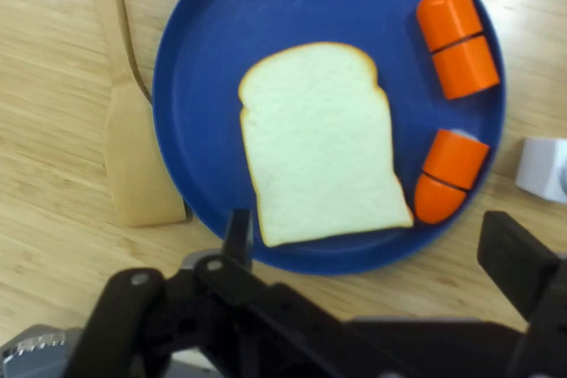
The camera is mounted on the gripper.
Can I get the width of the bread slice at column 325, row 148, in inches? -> Probably around 4.0in.
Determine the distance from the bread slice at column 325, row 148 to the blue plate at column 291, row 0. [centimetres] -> It comes to 10.8cm.
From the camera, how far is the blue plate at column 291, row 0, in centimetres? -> Somewhere near 29.7cm.
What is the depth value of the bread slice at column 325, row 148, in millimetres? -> Roughly 288mm.
